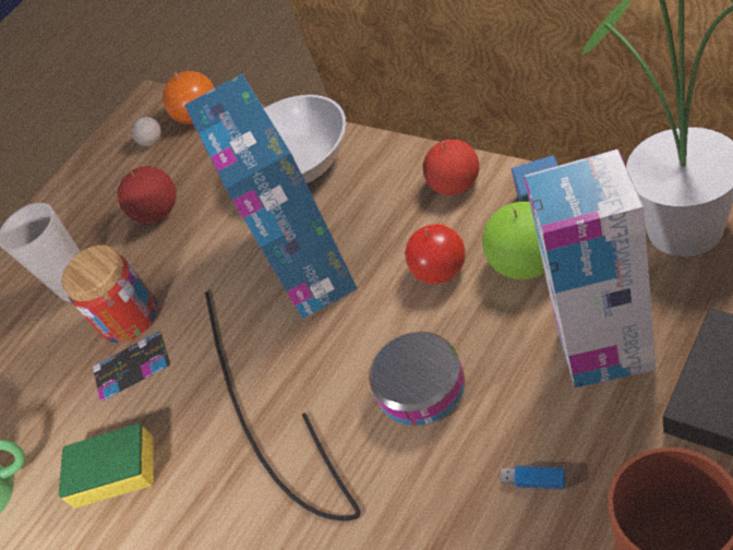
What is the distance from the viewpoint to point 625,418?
73.5 centimetres

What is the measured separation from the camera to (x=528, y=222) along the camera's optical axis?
31.84 inches

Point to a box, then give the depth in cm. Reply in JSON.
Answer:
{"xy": [596, 266], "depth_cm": 64.2}

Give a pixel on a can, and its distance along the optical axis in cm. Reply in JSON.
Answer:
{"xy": [417, 378], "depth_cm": 77.7}

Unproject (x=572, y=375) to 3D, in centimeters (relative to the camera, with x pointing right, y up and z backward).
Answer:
(17.8, -8.7, -75.4)

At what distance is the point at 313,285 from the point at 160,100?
1.691 feet

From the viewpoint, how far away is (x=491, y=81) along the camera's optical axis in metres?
1.406

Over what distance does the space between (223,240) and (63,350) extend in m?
0.225

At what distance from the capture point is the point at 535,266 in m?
0.814

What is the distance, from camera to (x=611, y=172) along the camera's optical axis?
0.626 metres

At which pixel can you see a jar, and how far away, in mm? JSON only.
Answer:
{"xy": [109, 294], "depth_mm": 902}

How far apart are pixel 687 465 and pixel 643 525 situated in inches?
3.28

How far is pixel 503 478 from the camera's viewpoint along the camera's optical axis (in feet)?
2.376

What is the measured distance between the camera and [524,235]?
80.4 centimetres

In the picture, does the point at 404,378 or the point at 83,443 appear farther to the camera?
the point at 83,443

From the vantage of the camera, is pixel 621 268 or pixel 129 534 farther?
pixel 129 534

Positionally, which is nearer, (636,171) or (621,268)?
(621,268)

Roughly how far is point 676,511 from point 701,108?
725 millimetres

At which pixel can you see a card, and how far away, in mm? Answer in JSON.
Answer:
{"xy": [130, 366], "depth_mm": 934}

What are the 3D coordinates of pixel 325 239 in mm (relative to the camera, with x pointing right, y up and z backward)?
(-40, 35, -844)

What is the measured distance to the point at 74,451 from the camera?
844 mm
